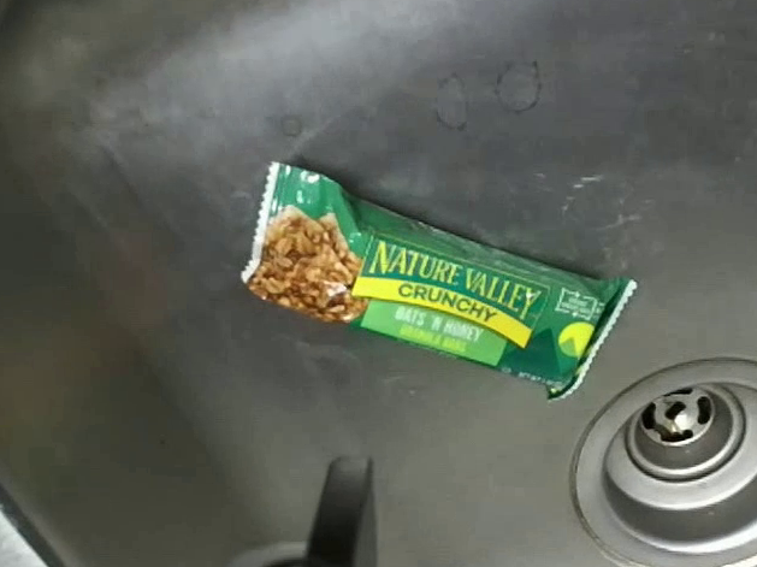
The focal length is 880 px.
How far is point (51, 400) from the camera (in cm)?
25.5
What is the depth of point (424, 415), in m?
0.36
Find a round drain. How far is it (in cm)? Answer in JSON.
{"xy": [707, 454], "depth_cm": 40.3}
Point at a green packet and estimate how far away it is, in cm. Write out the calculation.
Position in the image: (354, 265)
Opposite edges: (256, 225), (601, 342)
Span in pixels = sqrt((601 - 256)**2 + (342 - 225)**2) = 364 px
Physical span ~ 13.1 cm
Distance from the camera = focal length * physical span / span in pixels = 880 * 13.1 / 364 = 31.7 cm
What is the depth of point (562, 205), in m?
0.32
